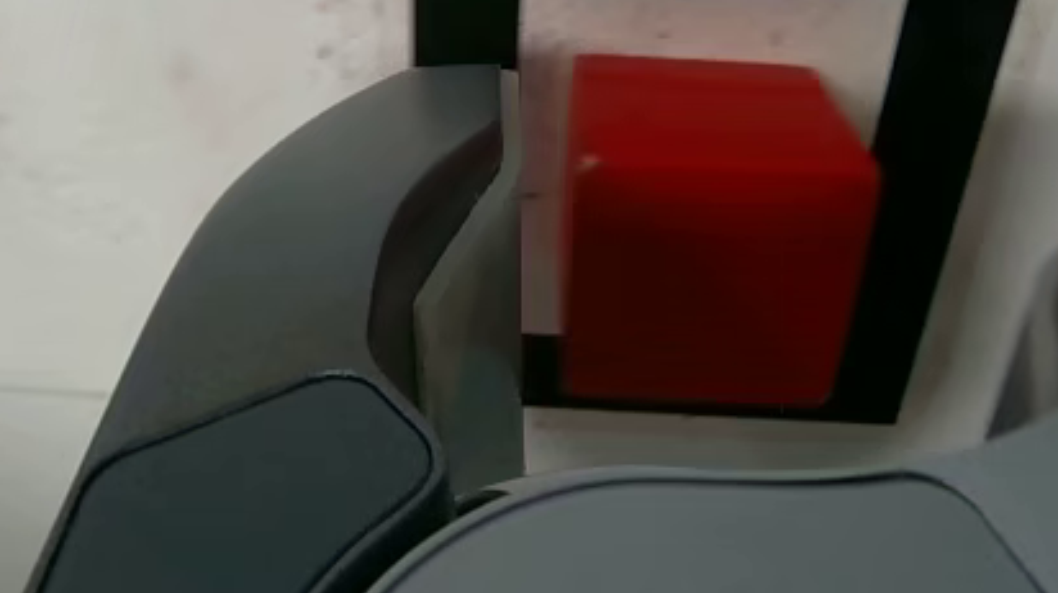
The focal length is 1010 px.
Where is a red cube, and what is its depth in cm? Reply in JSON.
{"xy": [722, 188], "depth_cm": 13.1}
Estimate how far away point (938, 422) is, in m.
0.20
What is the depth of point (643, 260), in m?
0.14
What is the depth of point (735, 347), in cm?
14.1
